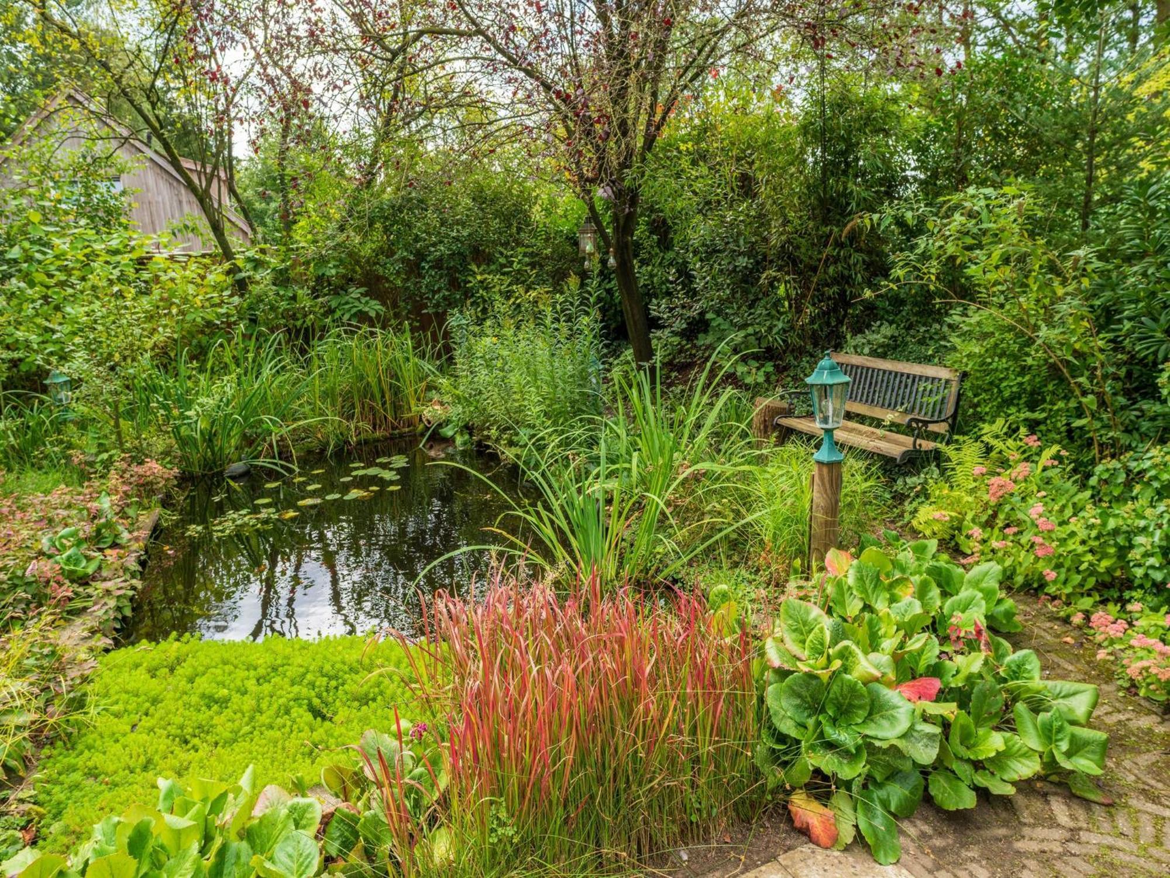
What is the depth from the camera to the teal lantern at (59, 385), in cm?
540.2
